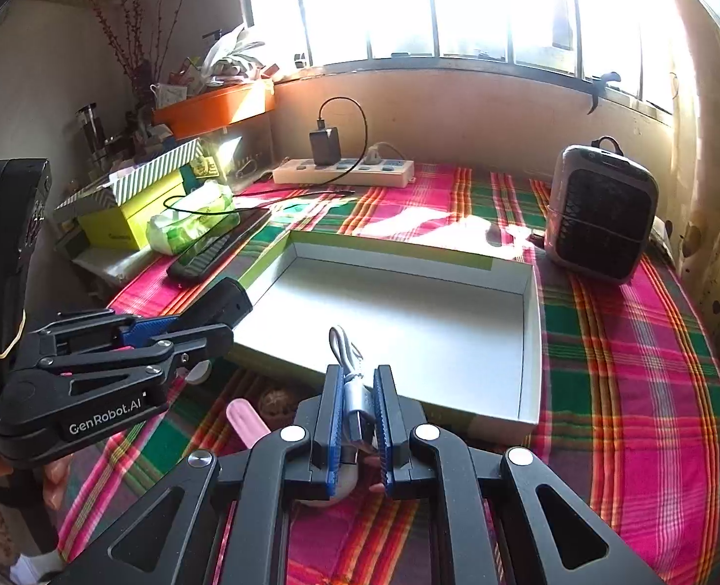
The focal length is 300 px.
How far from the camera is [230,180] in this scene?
57.3 cm

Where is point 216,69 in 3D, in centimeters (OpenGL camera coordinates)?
(-27.1, 43.0, -41.6)

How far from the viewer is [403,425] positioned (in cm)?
7.9

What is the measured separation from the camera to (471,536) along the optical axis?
42 millimetres

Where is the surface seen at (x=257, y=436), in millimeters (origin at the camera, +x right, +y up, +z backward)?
(-60, -84, -156)

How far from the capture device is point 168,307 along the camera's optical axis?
290 mm

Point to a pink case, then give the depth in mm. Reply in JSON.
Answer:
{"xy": [246, 421], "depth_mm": 163}

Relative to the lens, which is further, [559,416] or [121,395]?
[559,416]

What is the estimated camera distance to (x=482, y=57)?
41.6 centimetres

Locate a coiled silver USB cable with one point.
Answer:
(355,401)

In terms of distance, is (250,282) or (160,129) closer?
(250,282)

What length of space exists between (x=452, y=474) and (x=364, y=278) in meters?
0.235

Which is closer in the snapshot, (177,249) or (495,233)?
(495,233)

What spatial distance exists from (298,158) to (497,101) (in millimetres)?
464

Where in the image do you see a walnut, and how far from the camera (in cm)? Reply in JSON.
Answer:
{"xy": [276, 404], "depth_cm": 17.0}

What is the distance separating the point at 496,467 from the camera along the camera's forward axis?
0.065m

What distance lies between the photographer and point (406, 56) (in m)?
0.452

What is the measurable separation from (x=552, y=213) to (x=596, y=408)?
0.629 feet

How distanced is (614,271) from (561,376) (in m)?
0.144

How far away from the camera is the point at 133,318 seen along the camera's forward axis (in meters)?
0.142
